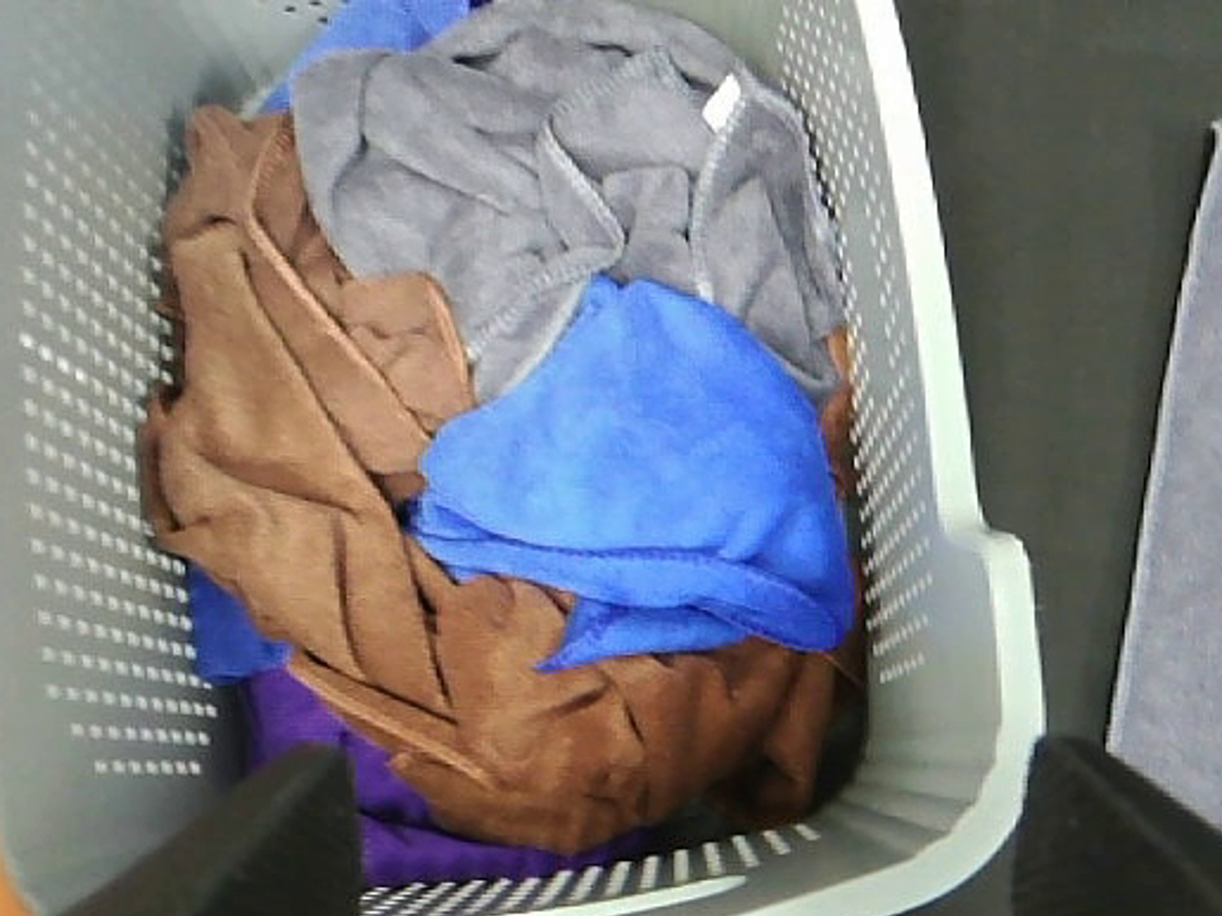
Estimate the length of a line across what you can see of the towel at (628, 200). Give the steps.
Physical size ~ 18.3 cm
Edges: (312, 200), (817, 200)
Apparent size = 817 - 312 = 505 px
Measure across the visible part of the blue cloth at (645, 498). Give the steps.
Physical size ~ 13.9 cm
Edges: (526, 379), (793, 646)
Apparent size = sqrt((793 - 526)**2 + (646 - 379)**2) = 378 px
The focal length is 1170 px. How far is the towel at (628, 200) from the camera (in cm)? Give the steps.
Depth = focal length * physical size / apparent size = 1170 * 18.3 / 505 = 42.4 cm
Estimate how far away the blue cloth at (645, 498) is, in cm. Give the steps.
Depth = focal length * physical size / apparent size = 1170 * 13.9 / 378 = 43.0 cm
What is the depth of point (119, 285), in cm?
40.5
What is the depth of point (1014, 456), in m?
0.480
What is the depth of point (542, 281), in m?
0.437
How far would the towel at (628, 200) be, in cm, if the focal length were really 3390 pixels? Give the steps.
Depth = focal length * physical size / apparent size = 3390 * 18.3 / 505 = 122.8 cm
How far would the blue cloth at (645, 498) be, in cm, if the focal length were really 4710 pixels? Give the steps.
Depth = focal length * physical size / apparent size = 4710 * 13.9 / 378 = 173.2 cm
